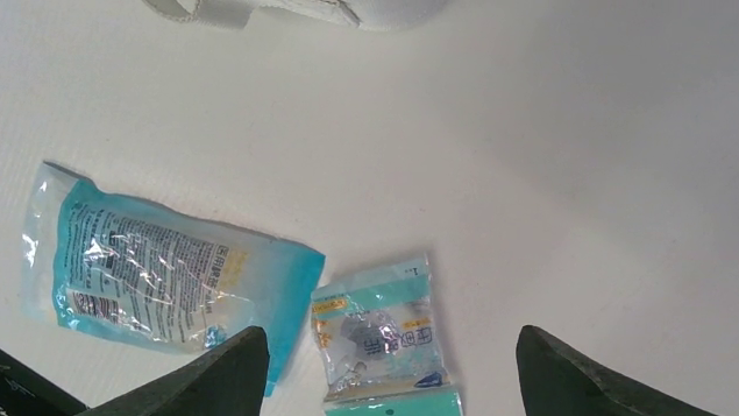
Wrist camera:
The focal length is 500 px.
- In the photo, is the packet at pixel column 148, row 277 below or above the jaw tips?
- The packet at pixel column 148, row 277 appears above the jaw tips in the photo.
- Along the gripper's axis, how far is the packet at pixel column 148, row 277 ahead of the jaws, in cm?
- Close to 9.4 cm.
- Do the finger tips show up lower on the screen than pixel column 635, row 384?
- No.
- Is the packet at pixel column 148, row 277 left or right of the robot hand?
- It's left for the packet at pixel column 148, row 277.
